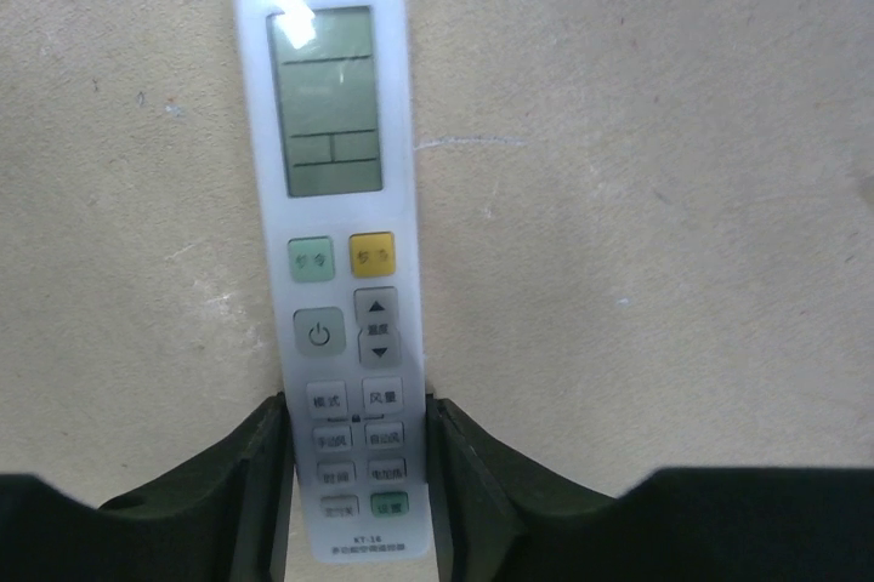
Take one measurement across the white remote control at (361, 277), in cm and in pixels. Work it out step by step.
Physical size ≈ 3.4 cm
Edges: (270, 282), (417, 274)
Apparent size = √((417 − 270)² + (282 − 274)²) = 147 px
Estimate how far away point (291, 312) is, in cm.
12.3
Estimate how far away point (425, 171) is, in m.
0.14
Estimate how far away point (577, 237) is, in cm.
14.0
